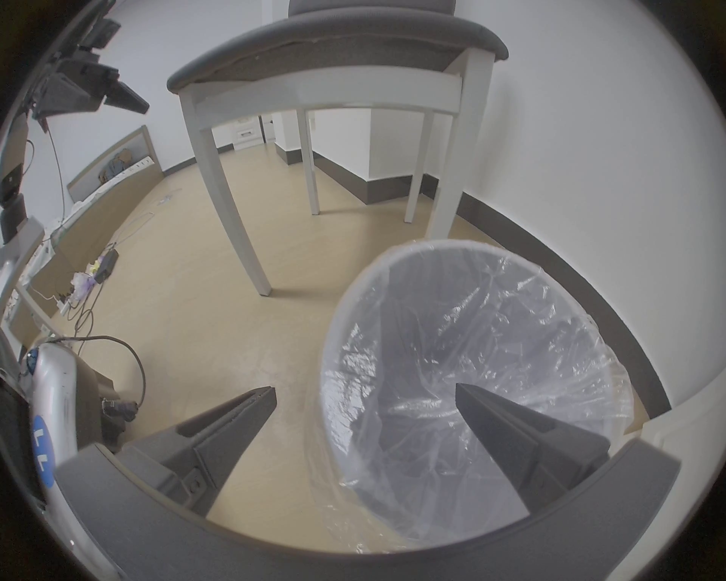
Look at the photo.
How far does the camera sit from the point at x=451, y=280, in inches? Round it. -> 7in.
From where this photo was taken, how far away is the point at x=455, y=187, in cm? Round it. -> 19cm.
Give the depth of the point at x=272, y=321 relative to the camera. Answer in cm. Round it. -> 39cm.
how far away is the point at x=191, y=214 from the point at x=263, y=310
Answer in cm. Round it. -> 85cm.
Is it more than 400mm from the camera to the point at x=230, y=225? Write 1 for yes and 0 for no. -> 0
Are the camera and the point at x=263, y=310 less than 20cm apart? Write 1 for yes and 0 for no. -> 0
